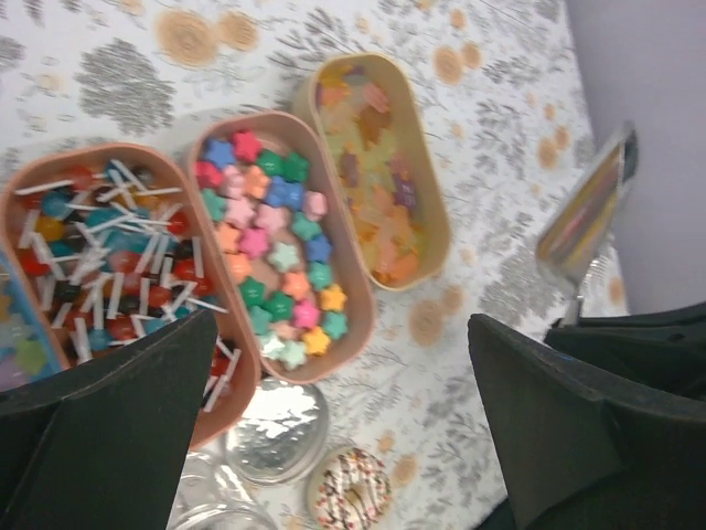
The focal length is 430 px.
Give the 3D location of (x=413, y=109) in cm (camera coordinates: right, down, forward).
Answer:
(5.9, -13.5, 36.8)

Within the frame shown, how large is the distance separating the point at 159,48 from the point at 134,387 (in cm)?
28.6

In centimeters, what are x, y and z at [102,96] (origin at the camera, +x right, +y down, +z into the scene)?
(-15.9, -11.3, 28.0)

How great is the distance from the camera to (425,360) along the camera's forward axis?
0.43 meters

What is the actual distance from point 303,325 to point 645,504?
28.4 cm

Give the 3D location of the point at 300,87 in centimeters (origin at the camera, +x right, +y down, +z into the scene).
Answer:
(-3.6, -14.9, 35.6)

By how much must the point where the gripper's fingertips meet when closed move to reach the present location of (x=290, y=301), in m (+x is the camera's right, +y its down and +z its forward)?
(-0.040, 0.007, 0.182)

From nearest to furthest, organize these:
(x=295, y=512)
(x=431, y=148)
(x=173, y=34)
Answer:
(x=173, y=34) → (x=295, y=512) → (x=431, y=148)

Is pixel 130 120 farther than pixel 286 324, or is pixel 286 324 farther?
pixel 286 324

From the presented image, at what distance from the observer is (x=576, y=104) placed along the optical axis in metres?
0.57

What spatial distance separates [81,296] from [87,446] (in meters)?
0.21

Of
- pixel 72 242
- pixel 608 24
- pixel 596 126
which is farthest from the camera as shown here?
pixel 596 126

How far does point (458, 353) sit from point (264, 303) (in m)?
0.23

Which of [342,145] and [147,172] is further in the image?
[342,145]

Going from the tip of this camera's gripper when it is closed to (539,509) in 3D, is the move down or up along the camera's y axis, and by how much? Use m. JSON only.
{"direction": "down", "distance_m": 0.036}

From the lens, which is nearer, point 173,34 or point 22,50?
point 22,50

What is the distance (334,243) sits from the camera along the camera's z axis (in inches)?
13.75

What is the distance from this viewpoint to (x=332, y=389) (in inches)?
14.60

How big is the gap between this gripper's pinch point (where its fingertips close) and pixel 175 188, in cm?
17.7

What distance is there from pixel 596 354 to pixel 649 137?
0.43 metres

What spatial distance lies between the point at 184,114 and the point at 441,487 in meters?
0.42

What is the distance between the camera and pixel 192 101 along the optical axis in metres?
0.31

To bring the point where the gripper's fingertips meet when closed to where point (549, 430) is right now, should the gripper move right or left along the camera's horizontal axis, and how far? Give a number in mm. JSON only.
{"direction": "right", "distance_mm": 45}

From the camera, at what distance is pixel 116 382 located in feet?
0.28

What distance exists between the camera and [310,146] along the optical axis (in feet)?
1.06

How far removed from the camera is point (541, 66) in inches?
20.82

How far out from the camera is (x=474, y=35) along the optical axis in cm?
46.6
